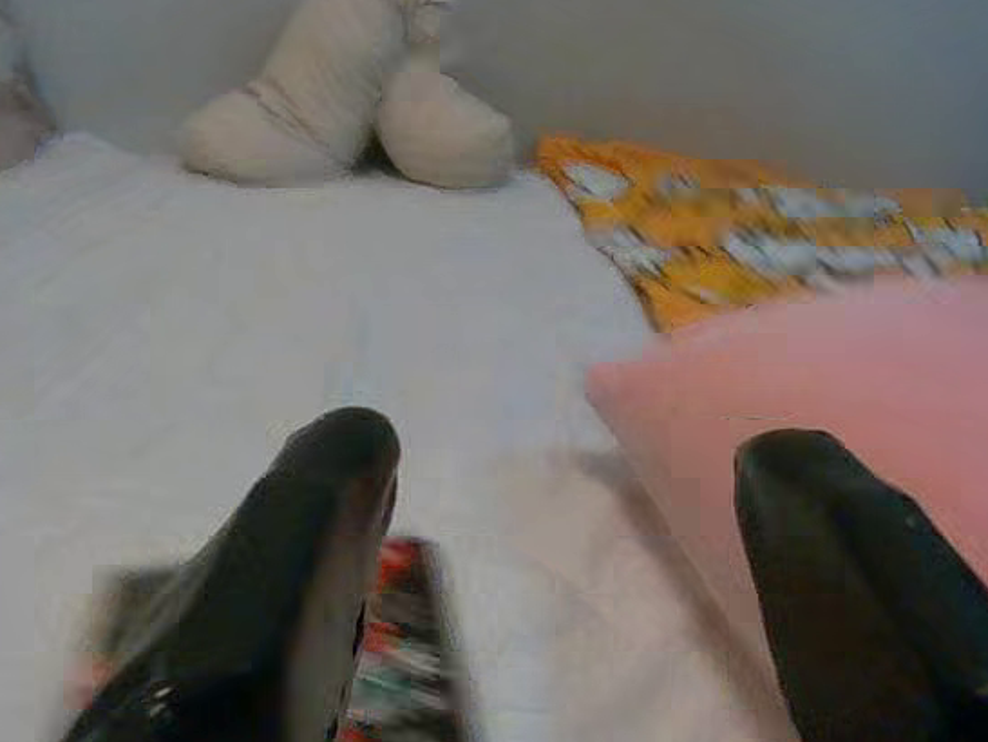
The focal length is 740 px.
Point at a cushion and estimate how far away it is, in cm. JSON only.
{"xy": [299, 123], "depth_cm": 98.7}
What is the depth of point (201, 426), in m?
0.460
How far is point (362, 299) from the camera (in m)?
0.664
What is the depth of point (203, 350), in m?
0.555
